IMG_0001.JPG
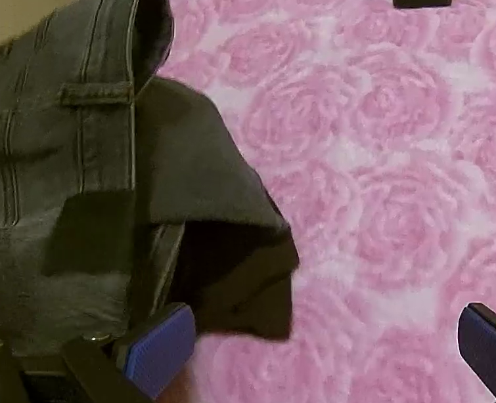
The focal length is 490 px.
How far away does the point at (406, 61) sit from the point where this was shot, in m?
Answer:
About 0.477 m.
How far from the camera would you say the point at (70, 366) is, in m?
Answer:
About 0.083 m.
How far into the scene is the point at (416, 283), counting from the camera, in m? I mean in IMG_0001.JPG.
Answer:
About 0.343 m.
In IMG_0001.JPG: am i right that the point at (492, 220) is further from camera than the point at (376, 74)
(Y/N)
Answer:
N.
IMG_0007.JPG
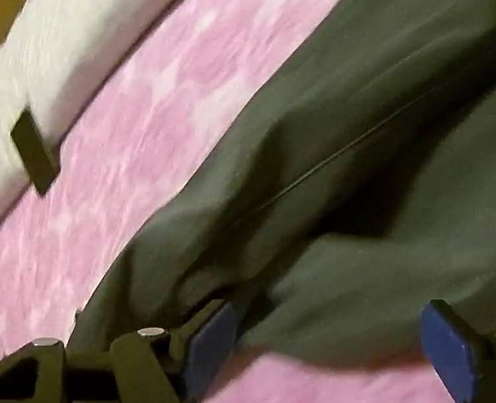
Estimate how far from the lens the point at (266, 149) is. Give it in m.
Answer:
About 0.266 m.
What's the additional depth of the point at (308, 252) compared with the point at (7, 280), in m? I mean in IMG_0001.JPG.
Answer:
About 0.124 m.
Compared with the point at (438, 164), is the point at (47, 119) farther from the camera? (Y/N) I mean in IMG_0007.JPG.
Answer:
Y.
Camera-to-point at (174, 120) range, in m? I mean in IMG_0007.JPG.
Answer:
About 0.512 m.
